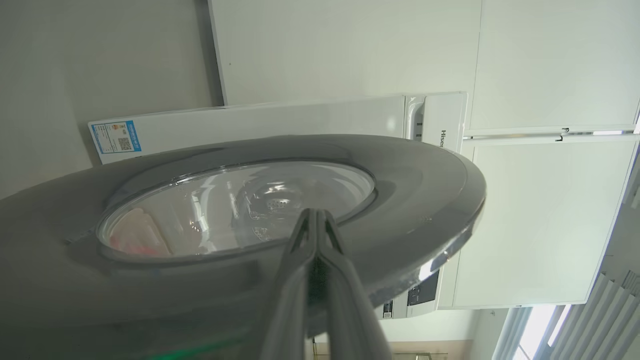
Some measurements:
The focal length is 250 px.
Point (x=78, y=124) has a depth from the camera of 55 cm.
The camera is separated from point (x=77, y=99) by 56 cm.
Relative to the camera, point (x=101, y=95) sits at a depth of 61 cm.
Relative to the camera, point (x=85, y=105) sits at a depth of 57 cm.
